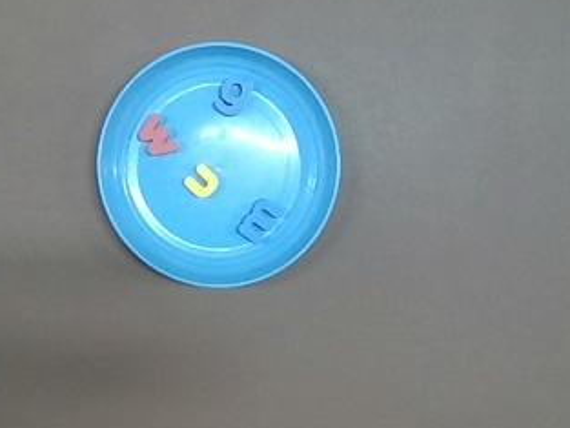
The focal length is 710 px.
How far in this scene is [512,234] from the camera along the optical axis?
0.626 meters

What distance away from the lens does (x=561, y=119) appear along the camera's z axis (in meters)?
0.624

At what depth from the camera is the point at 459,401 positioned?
0.629 meters

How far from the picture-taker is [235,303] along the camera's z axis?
1.981 ft

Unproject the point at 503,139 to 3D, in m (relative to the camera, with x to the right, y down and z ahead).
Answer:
(0.182, -0.061, 0.620)

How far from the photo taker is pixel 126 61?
22.95 inches

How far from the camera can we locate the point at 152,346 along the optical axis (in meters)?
0.598

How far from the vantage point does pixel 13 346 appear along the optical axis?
58.5 cm

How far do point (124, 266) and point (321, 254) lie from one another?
0.169m

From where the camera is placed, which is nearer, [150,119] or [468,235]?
[150,119]

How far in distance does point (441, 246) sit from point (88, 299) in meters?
0.307

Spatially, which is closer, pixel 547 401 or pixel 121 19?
pixel 121 19

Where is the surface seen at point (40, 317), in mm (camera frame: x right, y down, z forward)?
(-211, 90, 586)

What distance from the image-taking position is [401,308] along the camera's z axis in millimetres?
619

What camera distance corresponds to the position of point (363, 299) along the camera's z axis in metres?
0.615

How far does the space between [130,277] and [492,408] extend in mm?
340

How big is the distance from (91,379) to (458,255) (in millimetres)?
335

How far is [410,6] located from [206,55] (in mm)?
174

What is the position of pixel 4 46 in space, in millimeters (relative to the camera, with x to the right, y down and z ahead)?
(-231, -138, 571)

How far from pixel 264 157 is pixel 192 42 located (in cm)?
11.2
